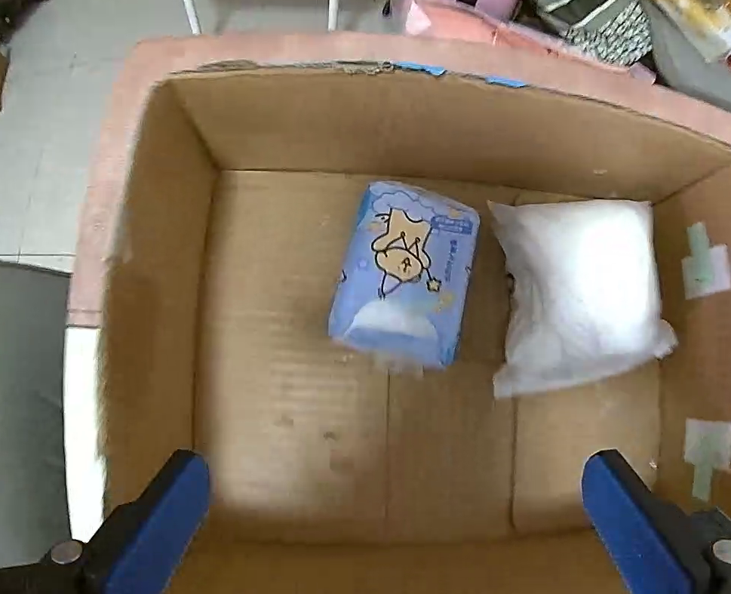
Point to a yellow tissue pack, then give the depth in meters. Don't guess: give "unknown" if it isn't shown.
unknown
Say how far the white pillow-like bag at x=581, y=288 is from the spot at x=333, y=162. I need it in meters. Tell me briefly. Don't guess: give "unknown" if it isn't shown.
It comes to 0.16m.
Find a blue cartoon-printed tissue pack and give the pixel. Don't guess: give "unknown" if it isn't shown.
x=403, y=275
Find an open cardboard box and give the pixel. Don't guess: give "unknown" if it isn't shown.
x=149, y=273
